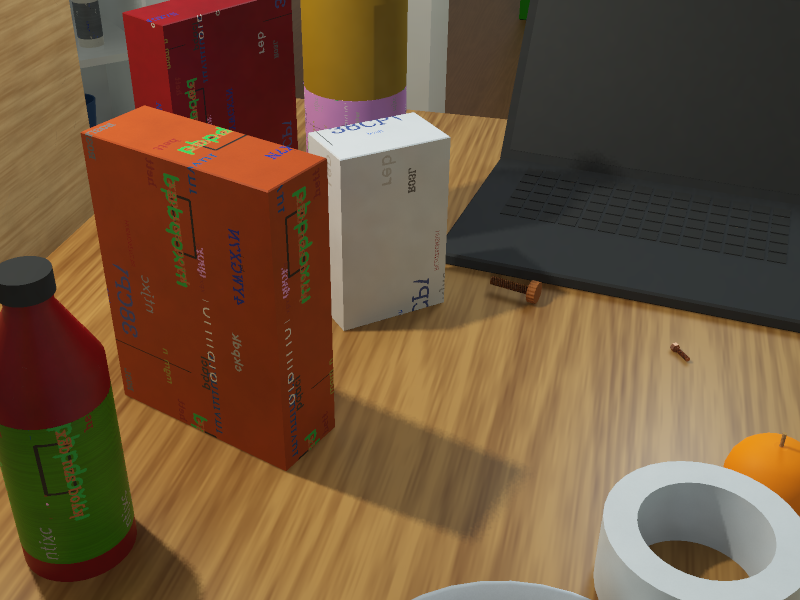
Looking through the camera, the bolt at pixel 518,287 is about 848 mm away.
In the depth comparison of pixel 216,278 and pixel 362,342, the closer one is pixel 216,278.
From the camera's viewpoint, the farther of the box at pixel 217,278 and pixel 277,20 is pixel 277,20.
